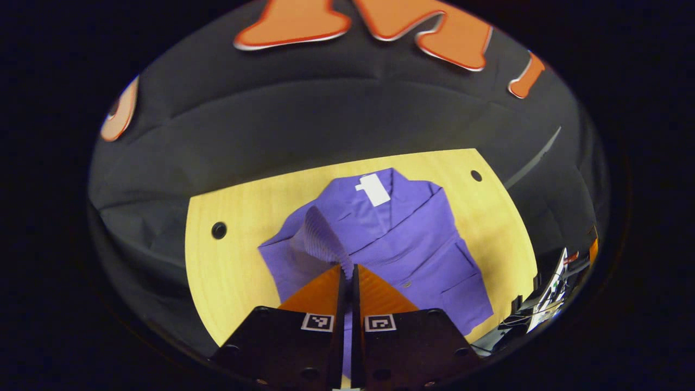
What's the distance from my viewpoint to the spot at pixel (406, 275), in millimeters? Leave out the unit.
364
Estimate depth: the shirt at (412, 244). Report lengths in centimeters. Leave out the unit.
40.4
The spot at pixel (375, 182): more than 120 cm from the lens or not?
nope
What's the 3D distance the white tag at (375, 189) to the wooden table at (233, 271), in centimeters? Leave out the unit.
47.2
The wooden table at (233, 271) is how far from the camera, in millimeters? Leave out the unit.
347
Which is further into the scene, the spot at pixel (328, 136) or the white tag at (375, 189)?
white tag at (375, 189)
